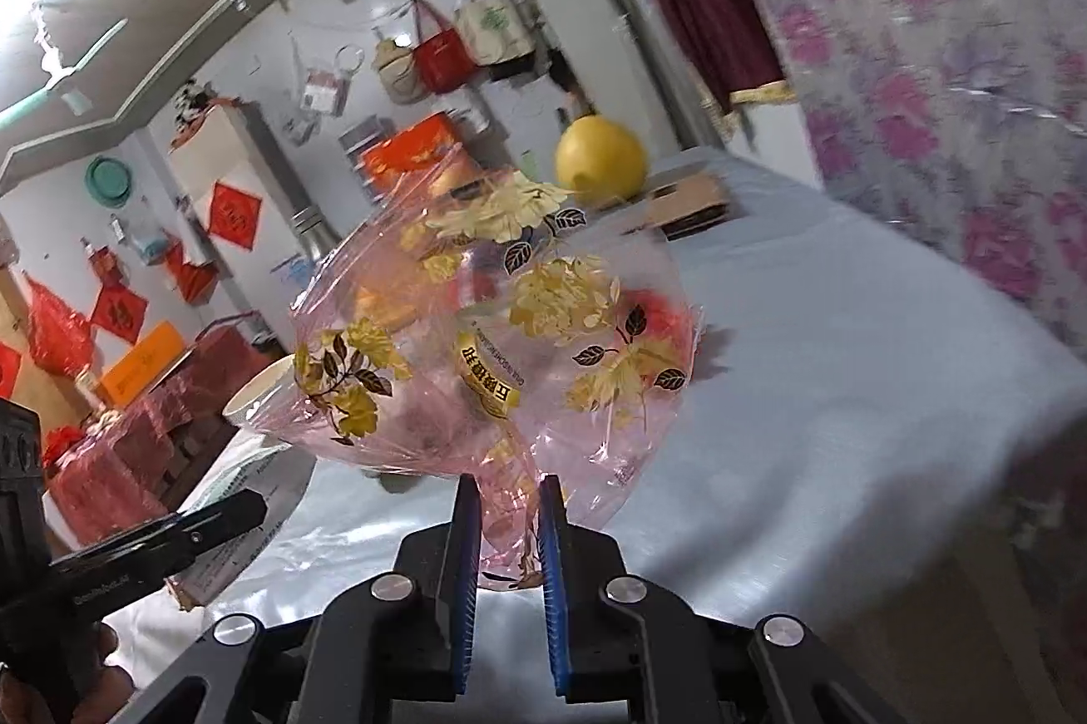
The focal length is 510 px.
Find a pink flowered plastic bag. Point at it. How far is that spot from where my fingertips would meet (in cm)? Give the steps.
Where the fingertips would meet: at (516, 502), depth ~ 12.9 cm
Pink flowered plastic bag: at (481, 331), depth ~ 12.8 cm
Forward = object depth - fingertip depth = 12.8 - 12.9 = -0.1 cm
Right of the fingertips ~ -0.9 cm
Down from the fingertips ~ -4.4 cm
Straight-line distance = sqrt(forward**2 + right**2 + down**2) = sqrt((-0.1)**2 + (-0.9)**2 + (-4.4)**2) = 4.5 cm
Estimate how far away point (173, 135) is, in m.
2.21
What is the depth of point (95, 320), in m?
2.11
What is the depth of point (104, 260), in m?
2.19
